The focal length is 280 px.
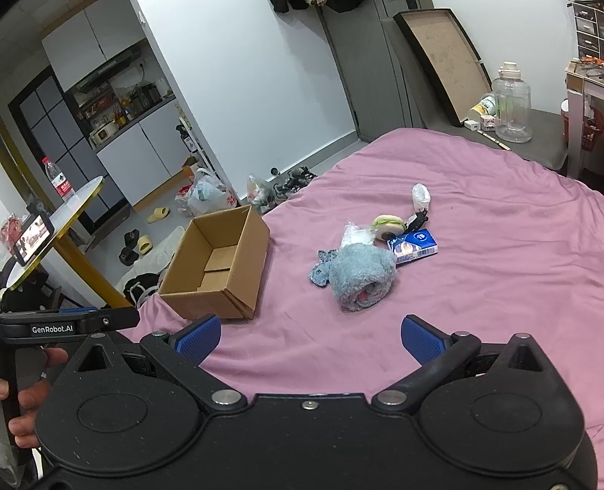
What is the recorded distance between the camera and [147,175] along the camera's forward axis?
7.168ft

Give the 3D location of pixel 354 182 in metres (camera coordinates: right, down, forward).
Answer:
(0.097, -0.147, 0.610)

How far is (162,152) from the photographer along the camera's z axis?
2.163m

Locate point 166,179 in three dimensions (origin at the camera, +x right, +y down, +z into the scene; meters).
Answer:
(-1.327, -0.634, 2.309)

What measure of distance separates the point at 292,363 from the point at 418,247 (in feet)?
0.817

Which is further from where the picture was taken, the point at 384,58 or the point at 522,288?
the point at 384,58

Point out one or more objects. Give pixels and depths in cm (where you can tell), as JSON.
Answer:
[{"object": "big water jug", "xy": [513, 109]}, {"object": "round table", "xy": [57, 219]}, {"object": "fluffy blue plush", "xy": [361, 277], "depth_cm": 35.5}, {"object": "clear plastic bag", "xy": [357, 236]}, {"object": "pink bedsheet", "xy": [491, 226], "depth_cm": 39.9}, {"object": "flat blue fabric toy", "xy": [321, 270], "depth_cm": 46.1}]

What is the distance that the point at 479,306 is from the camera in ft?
1.037

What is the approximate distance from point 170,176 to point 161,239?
0.892 m

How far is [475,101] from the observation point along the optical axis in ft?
2.453

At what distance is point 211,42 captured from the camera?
1.042 m

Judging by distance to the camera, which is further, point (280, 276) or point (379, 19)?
point (379, 19)

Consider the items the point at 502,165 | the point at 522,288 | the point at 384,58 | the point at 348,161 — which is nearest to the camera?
the point at 522,288

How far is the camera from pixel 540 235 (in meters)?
0.344

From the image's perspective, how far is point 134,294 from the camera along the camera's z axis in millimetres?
1149

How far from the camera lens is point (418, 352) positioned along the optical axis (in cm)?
10.8

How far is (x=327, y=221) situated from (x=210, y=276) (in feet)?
0.868

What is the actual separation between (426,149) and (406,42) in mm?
383
